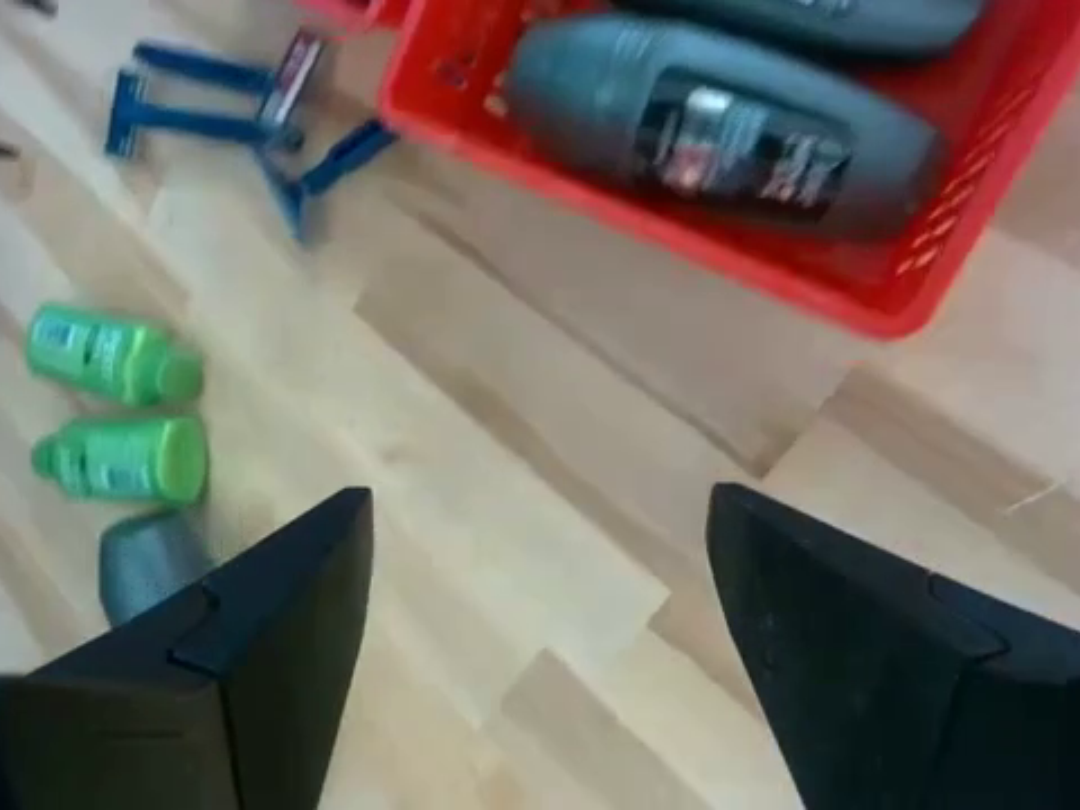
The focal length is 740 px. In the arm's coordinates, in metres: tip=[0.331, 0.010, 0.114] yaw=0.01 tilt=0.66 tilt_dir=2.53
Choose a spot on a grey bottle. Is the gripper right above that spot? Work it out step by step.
Grey bottle: pixel (678, 111)
Where the gripper would land: (745, 470)
Gap right in the picture: about -0.007 m
Gap up in the picture: about 0.091 m
Picture right, in the arm's axes = (cos(yaw), sin(yaw)) = (cos(0.01), sin(0.01)) = (1.000, 0.010)
Picture up, in the arm's axes = (-sin(yaw), cos(yaw)) = (-0.010, 1.000)
Move = gap right * picture right + gap up * picture up = -0.007 * (1.000, 0.010) + 0.091 * (-0.010, 1.000) = (-0.008, 0.091) m
Goal = tip + move = (0.331, 0.010) + (-0.008, 0.091) = (0.323, 0.101) m
Length of the move = sqrt((-0.008)^2 + 0.091^2) = 0.091 m
Lined up (within 0.02 m)? 0.091 >= 0.02, so no
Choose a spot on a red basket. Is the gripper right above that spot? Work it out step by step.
Red basket: pixel (437, 115)
Where the gripper would land: (745, 470)
Gap right in the picture: about -0.077 m
Gap up in the picture: about 0.103 m
Picture right, in the arm's axes = (cos(yaw), sin(yaw)) = (cos(0.01), sin(0.01)) = (1.000, 0.010)
Picture up, in the arm's axes = (-sin(yaw), cos(yaw)) = (-0.010, 1.000)
Move = gap right * picture right + gap up * picture up = -0.077 * (1.000, 0.010) + 0.103 * (-0.010, 1.000) = (-0.078, 0.102) m
Goal = tip + move = (0.331, 0.010) + (-0.078, 0.102) = (0.253, 0.112) m
Length of the move = sqrt((-0.078)^2 + 0.102^2) = 0.128 m
Lined up (within 0.02 m)? 0.128 >= 0.02, so no
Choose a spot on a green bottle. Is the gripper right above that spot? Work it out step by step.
Green bottle: pixel (113, 356)
Where the gripper would land: (745, 470)
Gap right in the picture: about -0.251 m
Gap up in the picture: about 0.039 m
Picture right, in the arm's axes = (cos(yaw), sin(yaw)) = (cos(0.01), sin(0.01)) = (1.000, 0.010)
Picture up, in the arm's axes = (-sin(yaw), cos(yaw)) = (-0.010, 1.000)
Move = gap right * picture right + gap up * picture up = -0.251 * (1.000, 0.010) + 0.039 * (-0.010, 1.000) = (-0.251, 0.036) m
Goal = tip + move = (0.331, 0.010) + (-0.251, 0.036) = (0.080, 0.046) m
Length of the move = sqrt((-0.251)^2 + 0.036^2) = 0.254 m
Lined up (within 0.02 m)? 0.254 >= 0.02, so no
